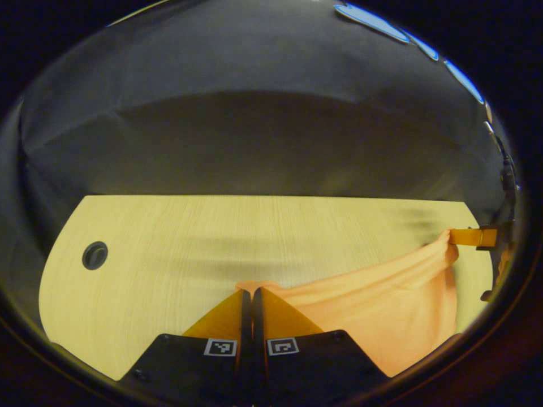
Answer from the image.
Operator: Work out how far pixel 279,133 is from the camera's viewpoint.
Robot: 224 millimeters
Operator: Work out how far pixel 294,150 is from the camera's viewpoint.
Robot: 246 millimeters
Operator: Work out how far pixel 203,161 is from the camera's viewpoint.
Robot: 243 millimeters
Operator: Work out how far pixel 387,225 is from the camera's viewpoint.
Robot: 283 millimeters
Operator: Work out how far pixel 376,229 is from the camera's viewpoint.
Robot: 273 millimeters
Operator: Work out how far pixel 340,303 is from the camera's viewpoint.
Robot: 167 millimeters
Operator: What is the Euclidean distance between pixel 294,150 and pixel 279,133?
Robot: 38 millimeters
